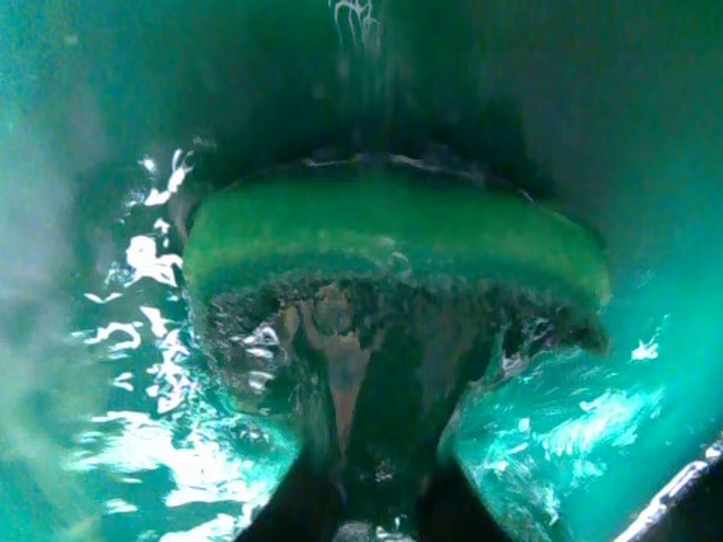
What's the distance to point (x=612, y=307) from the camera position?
9.0 cm
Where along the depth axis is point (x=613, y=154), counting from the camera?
7.7 cm
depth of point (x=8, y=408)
9.4 cm
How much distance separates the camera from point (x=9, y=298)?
8.4 cm
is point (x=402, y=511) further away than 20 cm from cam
No
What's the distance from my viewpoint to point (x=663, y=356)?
9.5 cm
